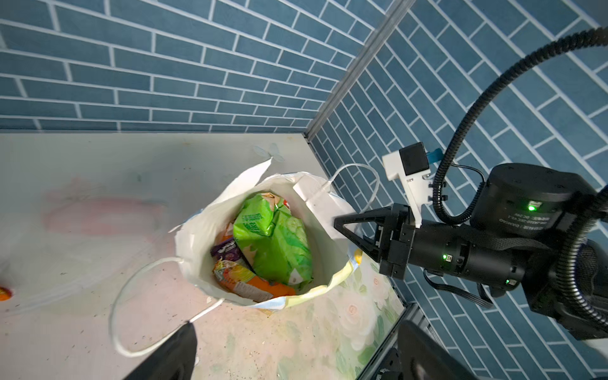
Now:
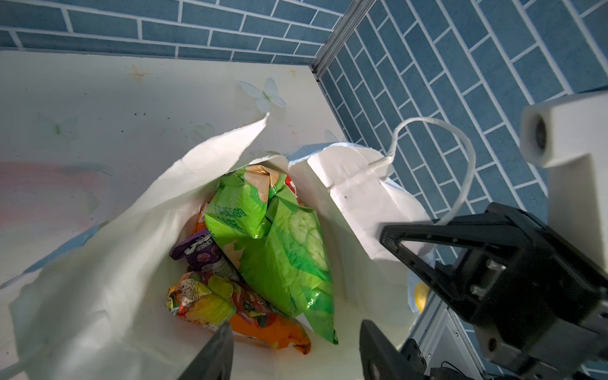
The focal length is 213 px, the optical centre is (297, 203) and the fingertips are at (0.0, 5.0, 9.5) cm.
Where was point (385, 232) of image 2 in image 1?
[335, 221]
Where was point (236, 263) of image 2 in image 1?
[250, 260]
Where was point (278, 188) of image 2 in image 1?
[279, 205]
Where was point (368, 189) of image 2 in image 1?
[323, 199]
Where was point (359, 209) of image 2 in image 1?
[322, 211]
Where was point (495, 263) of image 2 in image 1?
[380, 227]
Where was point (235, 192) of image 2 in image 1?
[256, 204]
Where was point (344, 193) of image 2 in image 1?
[313, 203]
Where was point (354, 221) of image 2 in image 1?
[320, 218]
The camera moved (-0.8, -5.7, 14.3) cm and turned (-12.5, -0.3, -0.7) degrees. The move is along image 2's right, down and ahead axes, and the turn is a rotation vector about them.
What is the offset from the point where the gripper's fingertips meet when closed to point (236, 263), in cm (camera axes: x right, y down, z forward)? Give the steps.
Same point in image 1: (250, 260)
Lens distortion: small
Without the rotation = (250, 260) rotated by (12.5, 0.3, 0.7) degrees = (252, 212)
Disparity in y = 212 − 263 = -51 px
Pixels from centre = 212 − 203 = 9 px
Depth = (focal length × move down − pixels from centre × move ahead) ÷ disparity = (213 × (-5.7) − 9 × 14.3) ÷ (-51) = (-1214.1 − 128.7) ÷ (-51) = -1342.8 ÷ (-51) = 26.3 cm
Right of the camera ≈ -7.5 cm
Down from the camera ≈ 6.9 cm
Offset = (right, down, depth) − fingertips = (-7.5, 6.9, 26.3) − (0.0, 5.0, 9.5) = (-7.5, 1.9, 16.8) cm
Is that point where the fingertips would close? no
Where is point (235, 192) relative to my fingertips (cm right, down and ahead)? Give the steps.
Same point in image 1: (256, 204)
Lens distortion: small, but non-square pixels can throw off triangulation
Depth ≈ 19.0 cm
Right of the camera = (x − centre x) × depth ÷ focal length = (235 − 297) × 19.0 ÷ 213 = -5.5 cm
Down from the camera = (y − centre y) × depth ÷ focal length = (192 − 203) × 19.0 ÷ 213 = -1.0 cm
Offset = (right, down, depth) − fingertips = (-5.5, -1.0, 19.0) − (0.0, 5.0, 9.5) = (-5.5, -6.0, 9.5) cm
Is that point where the fingertips would close? no
